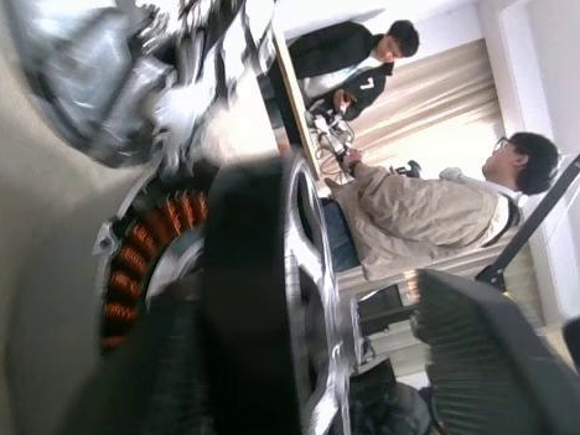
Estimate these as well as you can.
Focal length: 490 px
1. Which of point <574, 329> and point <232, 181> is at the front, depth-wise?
point <232, 181>
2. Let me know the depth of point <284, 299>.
approximately 3.0 inches
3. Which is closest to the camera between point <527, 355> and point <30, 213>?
point <527, 355>
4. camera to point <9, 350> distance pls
approximately 3.5 inches
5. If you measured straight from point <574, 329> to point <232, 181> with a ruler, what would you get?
approximately 8.5 inches
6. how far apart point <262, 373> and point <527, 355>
approximately 1.5 inches
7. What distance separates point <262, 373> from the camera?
approximately 2.9 inches
